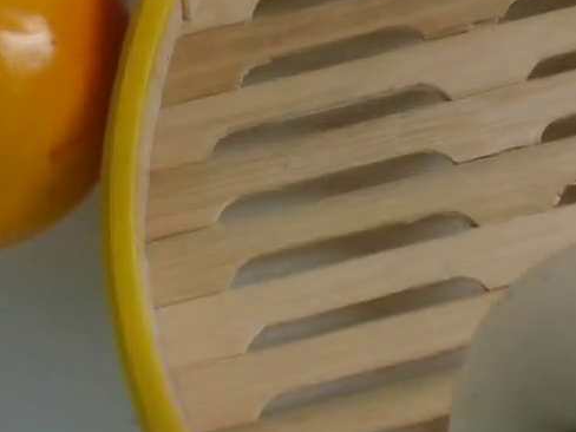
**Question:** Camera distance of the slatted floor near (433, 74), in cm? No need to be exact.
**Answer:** 24

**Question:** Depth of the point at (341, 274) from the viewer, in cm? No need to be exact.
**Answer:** 22

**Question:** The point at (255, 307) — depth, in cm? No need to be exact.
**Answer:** 22

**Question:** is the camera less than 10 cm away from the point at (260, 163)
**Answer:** No

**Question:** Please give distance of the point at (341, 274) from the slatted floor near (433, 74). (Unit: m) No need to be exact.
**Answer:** 0.05

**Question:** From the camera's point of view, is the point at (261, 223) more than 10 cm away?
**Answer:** Yes

